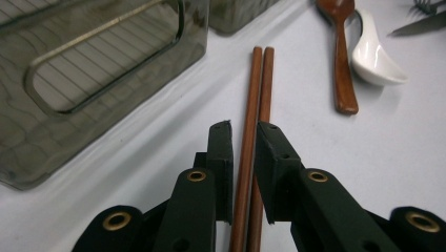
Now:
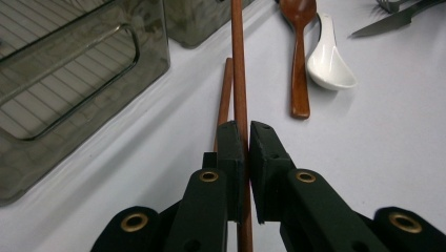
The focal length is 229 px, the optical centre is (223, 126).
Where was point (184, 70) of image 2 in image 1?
[220, 58]
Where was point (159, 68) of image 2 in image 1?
[195, 53]
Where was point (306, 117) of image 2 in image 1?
[354, 112]
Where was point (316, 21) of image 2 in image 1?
[353, 17]
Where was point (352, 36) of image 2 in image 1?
[393, 34]
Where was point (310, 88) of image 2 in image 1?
[355, 83]
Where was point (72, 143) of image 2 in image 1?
[103, 124]
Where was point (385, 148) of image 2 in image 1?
[442, 151]
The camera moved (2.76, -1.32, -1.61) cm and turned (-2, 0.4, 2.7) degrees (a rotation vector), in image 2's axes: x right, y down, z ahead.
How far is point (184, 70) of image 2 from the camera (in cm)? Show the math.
In image 1: (220, 58)
Lens distortion: small
Without the rotation = (220, 58) rotated by (2, -0.4, -2.7) degrees = (215, 49)
Parallax in x = 215 − 184 = 31 px
Pixels from centre = 215 − 223 = -8 px
Depth = (focal length × move right − pixels from centre × move ahead) ÷ parallax = (229 × 2.76 − (-8) × (-1.61)) ÷ 31 = (632.04 − 12.88) ÷ 31 = 619.16 ÷ 31 = 20.0 cm
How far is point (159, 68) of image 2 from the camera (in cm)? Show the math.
In image 1: (195, 53)
Lens distortion: small
Without the rotation = (195, 53) rotated by (2, -0.4, -2.7) degrees = (189, 45)
Parallax in x = 189 − 159 = 30 px
Pixels from centre = 189 − 223 = -34 px
Depth = (focal length × move right − pixels from centre × move ahead) ÷ parallax = (229 × 2.76 − (-34) × (-1.61)) ÷ 30 = (632.04 − 54.74) ÷ 30 = 577.3 ÷ 30 = 19.2 cm
